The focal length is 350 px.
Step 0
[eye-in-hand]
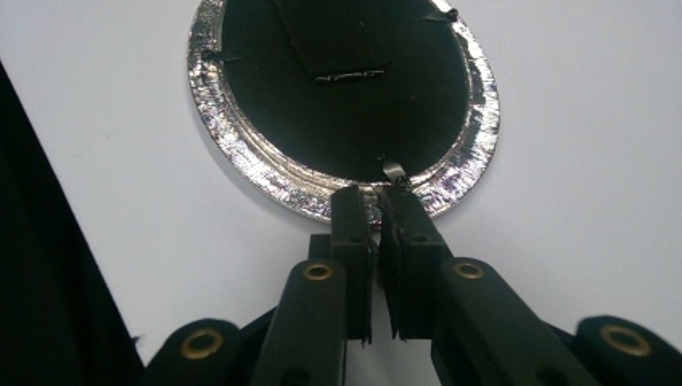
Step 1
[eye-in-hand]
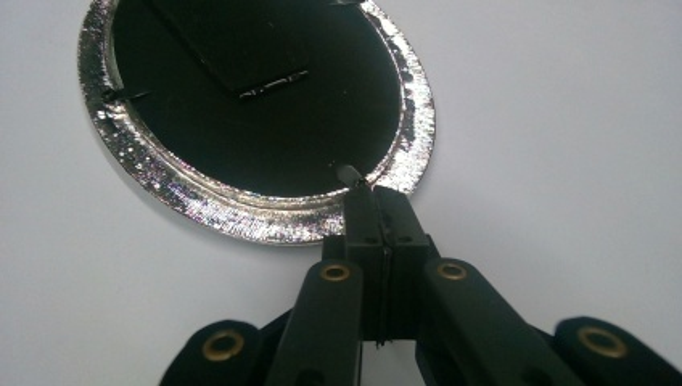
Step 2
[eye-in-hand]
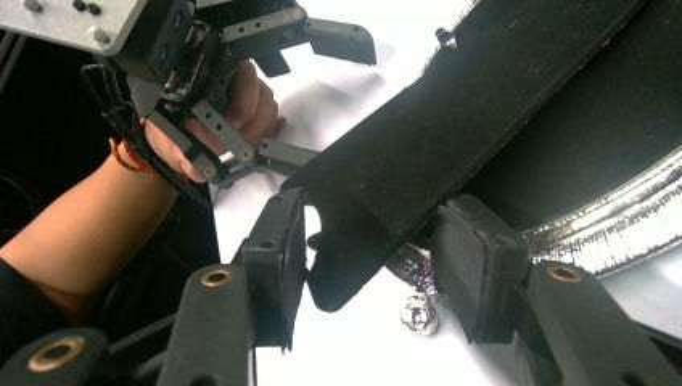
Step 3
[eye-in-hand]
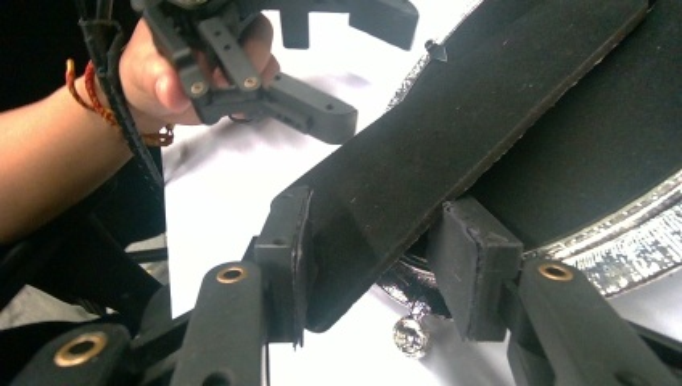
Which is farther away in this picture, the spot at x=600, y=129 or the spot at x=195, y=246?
The spot at x=195, y=246.
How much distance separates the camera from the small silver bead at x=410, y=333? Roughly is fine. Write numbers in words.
Eleven centimetres.
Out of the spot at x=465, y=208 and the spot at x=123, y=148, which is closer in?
The spot at x=465, y=208.
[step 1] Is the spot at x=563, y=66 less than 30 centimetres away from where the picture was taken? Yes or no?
Yes.
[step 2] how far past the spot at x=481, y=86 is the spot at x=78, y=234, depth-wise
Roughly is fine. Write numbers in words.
Nineteen centimetres.
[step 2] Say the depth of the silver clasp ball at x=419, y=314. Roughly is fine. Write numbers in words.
Twelve centimetres.
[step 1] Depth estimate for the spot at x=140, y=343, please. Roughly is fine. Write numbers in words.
Ten centimetres.
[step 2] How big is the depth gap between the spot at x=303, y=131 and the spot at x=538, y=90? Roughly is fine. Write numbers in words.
Sixteen centimetres.
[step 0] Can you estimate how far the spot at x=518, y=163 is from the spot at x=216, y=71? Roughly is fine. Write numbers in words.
Twelve centimetres.
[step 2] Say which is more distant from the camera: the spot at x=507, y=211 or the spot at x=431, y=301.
The spot at x=431, y=301.
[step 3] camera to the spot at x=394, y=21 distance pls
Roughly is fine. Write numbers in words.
Eighteen centimetres.
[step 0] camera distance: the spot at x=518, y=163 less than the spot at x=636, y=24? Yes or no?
Yes.
